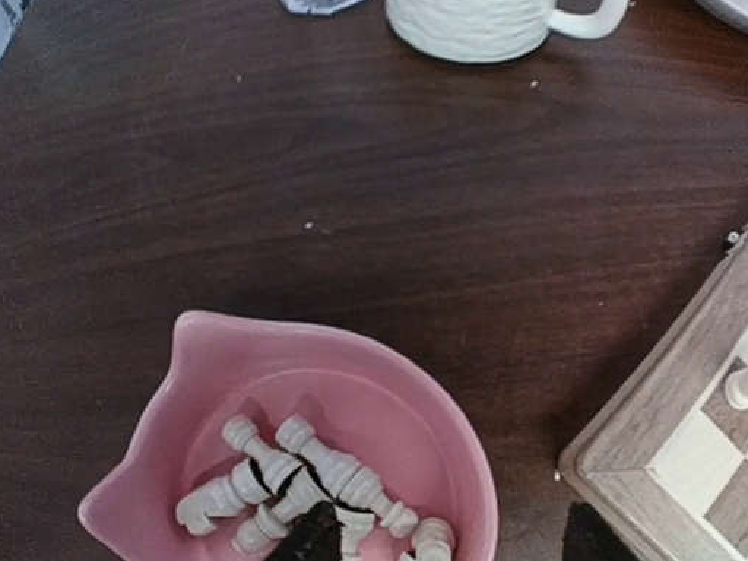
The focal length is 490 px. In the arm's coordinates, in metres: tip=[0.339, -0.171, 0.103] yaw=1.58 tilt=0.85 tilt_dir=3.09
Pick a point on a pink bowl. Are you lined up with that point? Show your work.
Pink bowl: pixel (260, 346)
Spot straight below the gripper: (440, 507)
Gap right in the image ≈ -0.065 m
Gap up in the image ≈ 0.053 m
Image right, in the arm's axes = (cos(yaw), sin(yaw)) = (cos(1.58), sin(1.58)) = (-0.009, 1.000)
Image up, in the arm's axes = (-sin(yaw), cos(yaw)) = (-1.000, -0.009)
Move = gap right · image right + gap up · image up = -0.065 · (-0.009, 1.000) + 0.053 · (-1.000, -0.009) = (-0.052, -0.065) m
Target = tip + move = (0.339, -0.171) + (-0.052, -0.065) = (0.287, -0.236) m
Length of the move = √((-0.052)² + (-0.065)²) = 0.083 m
Lined up (within 0.02 m)? 0.083 ≥ 0.02, so no
